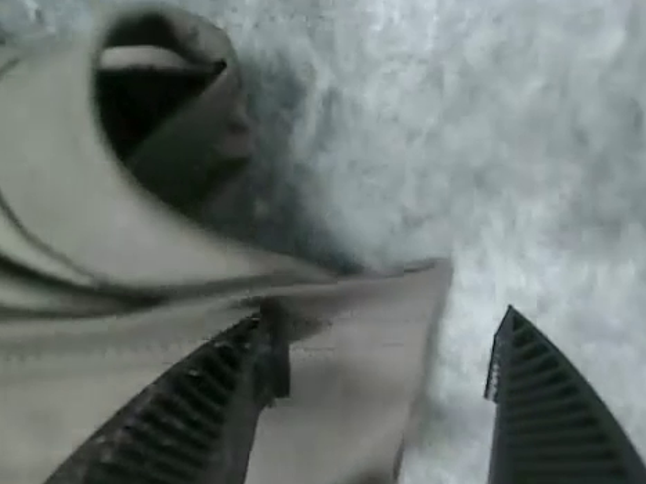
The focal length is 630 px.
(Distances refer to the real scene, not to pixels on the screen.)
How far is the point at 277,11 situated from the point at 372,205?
0.045 meters

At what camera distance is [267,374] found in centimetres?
12.5

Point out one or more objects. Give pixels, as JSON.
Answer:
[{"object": "shirt", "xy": [62, 280]}]

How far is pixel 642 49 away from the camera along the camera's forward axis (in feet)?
0.398

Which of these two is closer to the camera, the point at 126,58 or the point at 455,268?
the point at 126,58

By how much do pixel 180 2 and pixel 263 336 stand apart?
2.65 inches

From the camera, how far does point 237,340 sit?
12.3cm

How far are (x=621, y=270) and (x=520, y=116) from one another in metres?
0.044

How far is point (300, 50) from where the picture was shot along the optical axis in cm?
12.5

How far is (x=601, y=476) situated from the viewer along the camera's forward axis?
85mm

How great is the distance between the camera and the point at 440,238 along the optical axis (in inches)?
5.55

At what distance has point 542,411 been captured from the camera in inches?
3.89

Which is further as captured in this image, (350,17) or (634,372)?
(634,372)

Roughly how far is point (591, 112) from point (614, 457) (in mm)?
70

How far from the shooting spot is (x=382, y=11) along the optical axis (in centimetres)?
12.1

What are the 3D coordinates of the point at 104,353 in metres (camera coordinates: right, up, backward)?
(-0.048, -0.024, -0.138)

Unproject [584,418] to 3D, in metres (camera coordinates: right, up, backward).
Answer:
(0.040, -0.027, -0.096)

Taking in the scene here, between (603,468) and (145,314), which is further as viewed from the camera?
(145,314)
